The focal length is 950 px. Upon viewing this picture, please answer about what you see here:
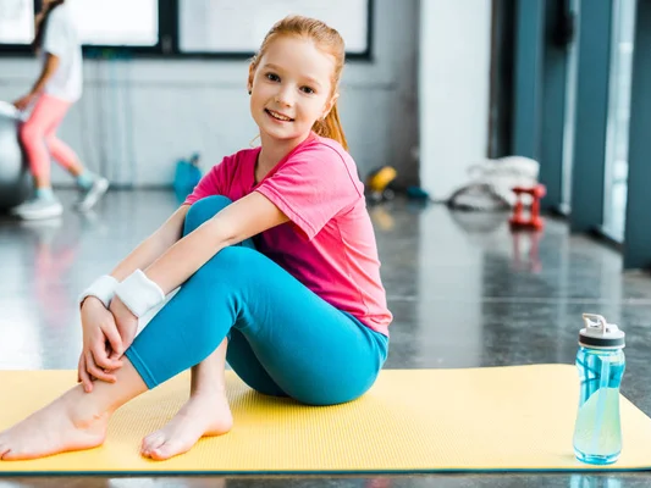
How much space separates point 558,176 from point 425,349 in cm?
335

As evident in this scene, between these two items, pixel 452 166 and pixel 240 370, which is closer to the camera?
pixel 240 370

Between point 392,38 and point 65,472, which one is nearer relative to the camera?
point 65,472

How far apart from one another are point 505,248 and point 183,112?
3449mm

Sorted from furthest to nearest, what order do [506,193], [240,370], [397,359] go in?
[506,193]
[397,359]
[240,370]

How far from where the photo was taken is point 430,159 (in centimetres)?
625

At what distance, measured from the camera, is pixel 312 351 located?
5.47 feet

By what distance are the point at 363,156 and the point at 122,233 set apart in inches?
114

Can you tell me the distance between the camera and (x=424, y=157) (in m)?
6.27

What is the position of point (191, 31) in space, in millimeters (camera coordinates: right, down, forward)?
(-962, -1526, 6812)

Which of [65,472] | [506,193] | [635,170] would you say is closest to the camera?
[65,472]

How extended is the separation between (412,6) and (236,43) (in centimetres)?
131

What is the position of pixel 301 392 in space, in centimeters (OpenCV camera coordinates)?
(-5, 28, 178)

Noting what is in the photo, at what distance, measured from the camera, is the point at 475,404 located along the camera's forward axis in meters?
1.88

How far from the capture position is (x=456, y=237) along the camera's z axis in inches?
177

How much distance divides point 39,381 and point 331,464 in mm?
796

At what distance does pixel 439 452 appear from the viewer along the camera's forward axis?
5.28 feet

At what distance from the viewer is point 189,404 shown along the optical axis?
1647mm

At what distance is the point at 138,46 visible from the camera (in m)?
6.82

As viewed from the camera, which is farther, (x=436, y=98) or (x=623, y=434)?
(x=436, y=98)

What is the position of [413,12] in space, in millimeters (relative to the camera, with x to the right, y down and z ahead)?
(640, -1685, 6914)

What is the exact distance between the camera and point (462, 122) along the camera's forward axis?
6.23 m

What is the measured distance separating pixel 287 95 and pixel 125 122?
215 inches
